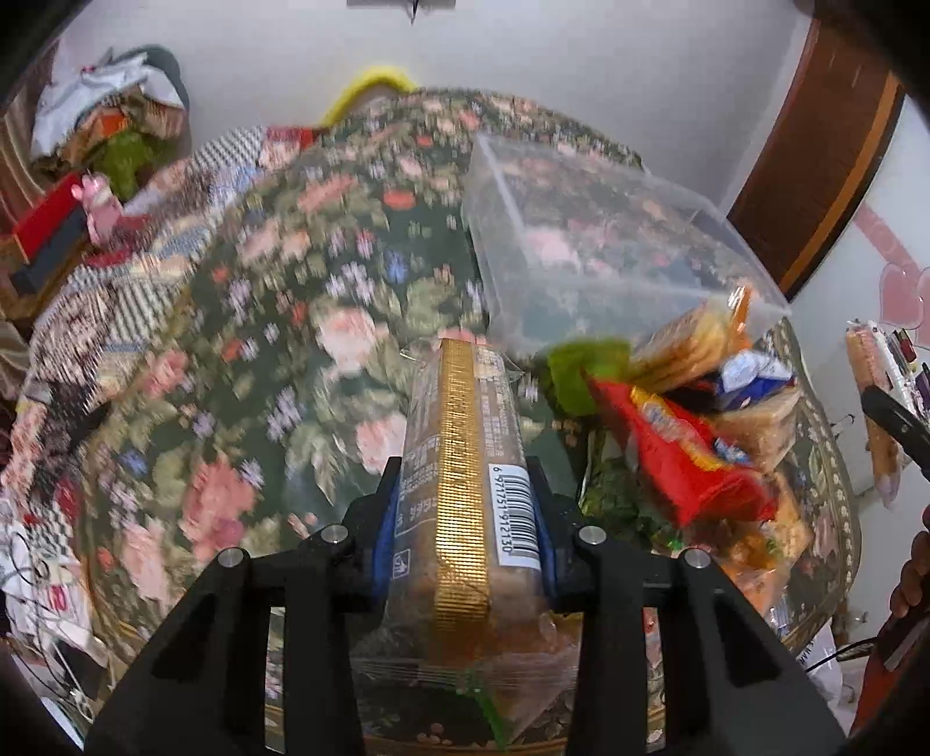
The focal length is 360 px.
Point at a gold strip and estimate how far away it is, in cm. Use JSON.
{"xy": [460, 602], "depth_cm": 6.4}
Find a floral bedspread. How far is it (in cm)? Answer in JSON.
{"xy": [263, 410], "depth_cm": 17.3}
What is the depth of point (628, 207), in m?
0.286
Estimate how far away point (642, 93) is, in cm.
116.0
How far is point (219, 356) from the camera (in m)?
0.218
